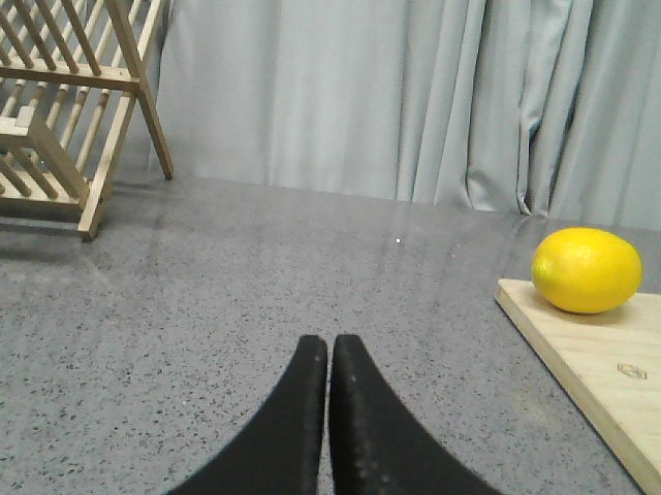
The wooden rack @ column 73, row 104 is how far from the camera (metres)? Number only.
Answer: 0.567
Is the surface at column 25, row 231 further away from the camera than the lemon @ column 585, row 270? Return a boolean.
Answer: true
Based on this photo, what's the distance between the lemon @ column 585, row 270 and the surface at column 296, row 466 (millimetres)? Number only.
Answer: 354
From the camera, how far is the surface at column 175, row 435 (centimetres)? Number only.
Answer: 25.0
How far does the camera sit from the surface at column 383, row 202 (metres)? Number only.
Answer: 0.752
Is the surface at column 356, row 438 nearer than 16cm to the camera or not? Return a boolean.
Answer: true
